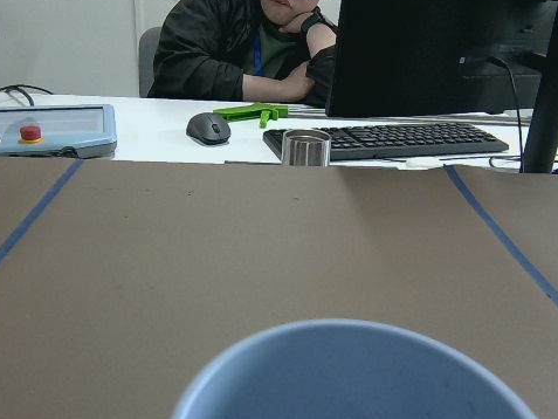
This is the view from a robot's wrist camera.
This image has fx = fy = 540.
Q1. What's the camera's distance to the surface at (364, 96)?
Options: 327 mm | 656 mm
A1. 656 mm

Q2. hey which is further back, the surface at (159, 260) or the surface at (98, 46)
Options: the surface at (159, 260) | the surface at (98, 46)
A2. the surface at (98, 46)

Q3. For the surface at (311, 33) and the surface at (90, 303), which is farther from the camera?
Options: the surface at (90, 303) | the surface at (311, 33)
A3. the surface at (311, 33)

